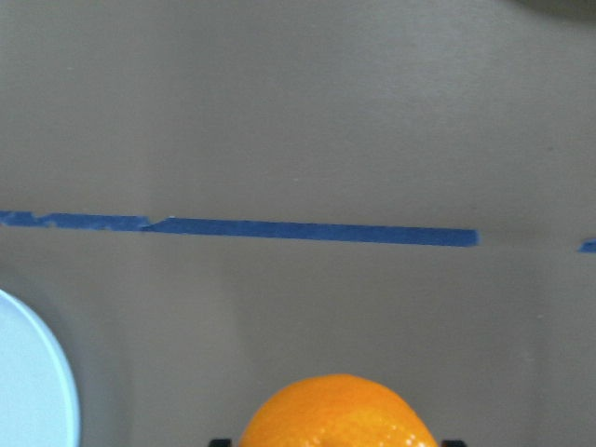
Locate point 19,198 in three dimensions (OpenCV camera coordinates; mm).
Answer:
(-188, -16, 289)

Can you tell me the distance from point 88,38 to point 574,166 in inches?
12.45

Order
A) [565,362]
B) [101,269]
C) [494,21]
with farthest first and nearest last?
[101,269], [494,21], [565,362]

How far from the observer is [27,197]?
0.288 metres

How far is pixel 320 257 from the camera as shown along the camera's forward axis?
256mm

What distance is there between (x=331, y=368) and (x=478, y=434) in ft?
0.283

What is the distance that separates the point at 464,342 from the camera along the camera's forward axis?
0.240 m

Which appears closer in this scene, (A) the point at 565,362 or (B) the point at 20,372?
(A) the point at 565,362

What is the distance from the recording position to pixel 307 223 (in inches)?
10.20

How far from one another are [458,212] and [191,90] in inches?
7.17

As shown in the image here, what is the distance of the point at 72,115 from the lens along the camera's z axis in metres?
0.289

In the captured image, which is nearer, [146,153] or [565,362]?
[565,362]

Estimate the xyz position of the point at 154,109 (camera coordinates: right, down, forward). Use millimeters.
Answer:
(-95, -74, 281)

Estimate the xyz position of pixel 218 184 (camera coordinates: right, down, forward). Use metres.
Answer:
(-0.051, -0.023, 0.270)

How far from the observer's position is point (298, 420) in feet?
0.516

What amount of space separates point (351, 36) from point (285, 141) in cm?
7.6

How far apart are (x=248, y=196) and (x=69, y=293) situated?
13.2cm

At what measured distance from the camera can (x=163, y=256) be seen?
0.271 m

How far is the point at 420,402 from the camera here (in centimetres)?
24.0

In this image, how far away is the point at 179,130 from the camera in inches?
10.90

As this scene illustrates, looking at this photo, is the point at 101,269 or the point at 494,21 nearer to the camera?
the point at 494,21

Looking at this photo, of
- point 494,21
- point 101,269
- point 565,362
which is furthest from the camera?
point 101,269

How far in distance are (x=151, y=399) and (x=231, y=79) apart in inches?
8.09
